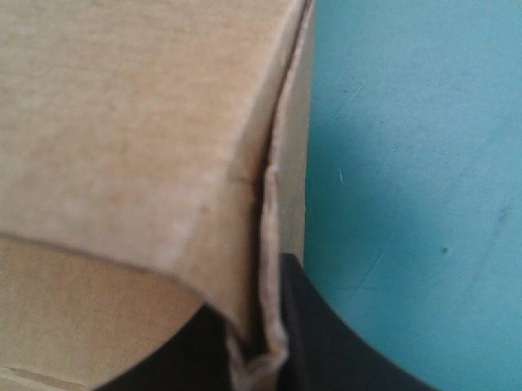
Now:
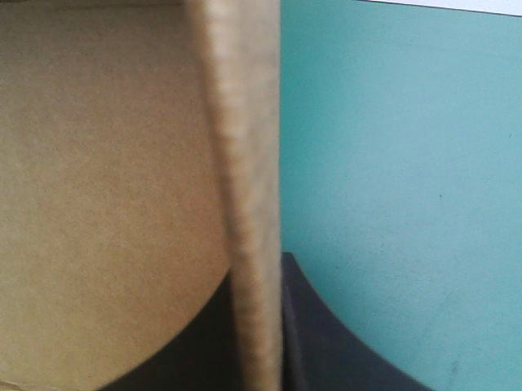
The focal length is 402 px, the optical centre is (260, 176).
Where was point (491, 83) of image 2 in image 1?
out of view
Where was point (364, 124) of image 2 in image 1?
out of view
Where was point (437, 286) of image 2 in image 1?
[498, 107]
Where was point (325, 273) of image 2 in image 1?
[331, 100]
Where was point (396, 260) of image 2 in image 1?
[439, 73]
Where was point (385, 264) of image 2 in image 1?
[420, 81]
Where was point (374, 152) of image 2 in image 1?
out of view
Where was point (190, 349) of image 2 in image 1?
on the gripper
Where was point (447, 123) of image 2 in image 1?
out of view
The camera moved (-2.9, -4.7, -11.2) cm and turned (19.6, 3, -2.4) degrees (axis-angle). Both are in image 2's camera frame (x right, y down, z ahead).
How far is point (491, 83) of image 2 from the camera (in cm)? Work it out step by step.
Match in image 1: out of view, so can't triangulate
Estimated depth ≈ 39.9 cm
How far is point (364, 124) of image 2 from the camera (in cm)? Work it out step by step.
Match in image 1: out of view, so can't triangulate
Estimated depth ≈ 41.8 cm
